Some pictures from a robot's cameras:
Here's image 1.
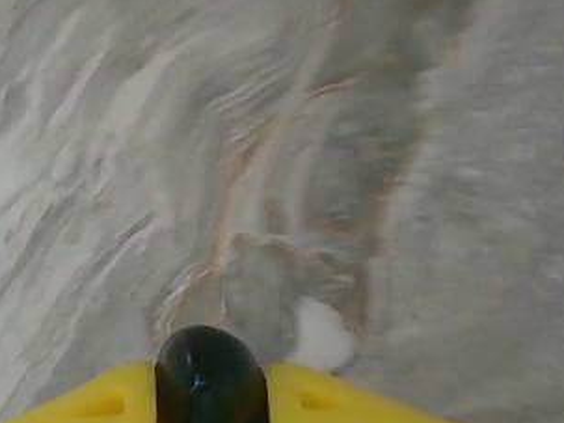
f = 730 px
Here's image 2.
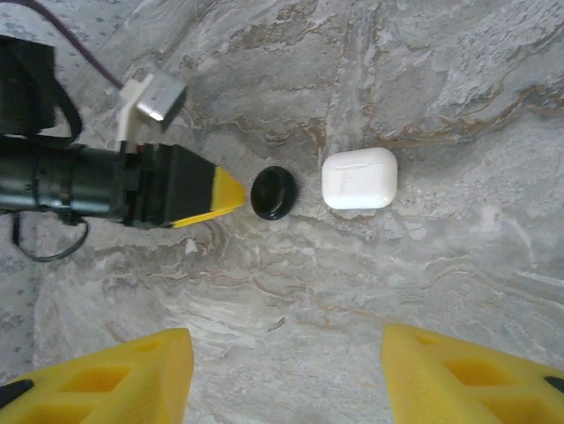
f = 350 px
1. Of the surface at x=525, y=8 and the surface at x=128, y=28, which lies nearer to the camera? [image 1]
surface at x=128, y=28
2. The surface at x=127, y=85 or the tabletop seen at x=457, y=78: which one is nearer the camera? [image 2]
tabletop seen at x=457, y=78
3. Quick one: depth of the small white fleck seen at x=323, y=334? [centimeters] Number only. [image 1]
19.5
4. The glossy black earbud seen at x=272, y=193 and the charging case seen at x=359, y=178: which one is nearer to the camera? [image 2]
charging case
